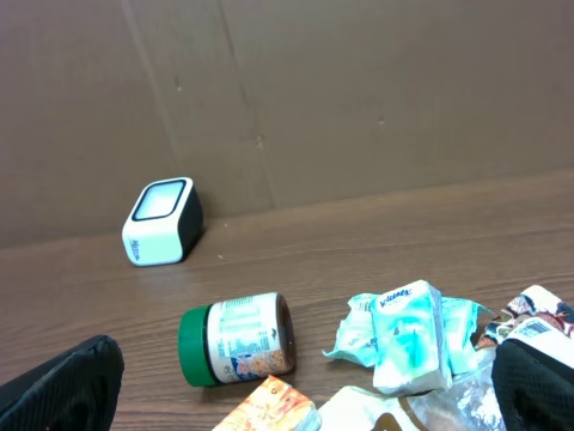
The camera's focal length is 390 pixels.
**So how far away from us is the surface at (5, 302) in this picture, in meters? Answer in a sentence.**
The surface at (5, 302) is at a depth of 0.585 m.

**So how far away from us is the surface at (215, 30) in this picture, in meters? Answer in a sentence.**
The surface at (215, 30) is at a depth of 0.555 m.

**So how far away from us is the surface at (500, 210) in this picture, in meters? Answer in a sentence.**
The surface at (500, 210) is at a depth of 0.485 m.

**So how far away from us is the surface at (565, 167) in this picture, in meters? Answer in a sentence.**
The surface at (565, 167) is at a depth of 0.547 m.

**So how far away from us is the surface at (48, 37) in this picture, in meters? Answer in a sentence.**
The surface at (48, 37) is at a depth of 0.608 m.

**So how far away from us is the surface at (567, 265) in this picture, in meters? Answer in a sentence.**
The surface at (567, 265) is at a depth of 0.363 m.

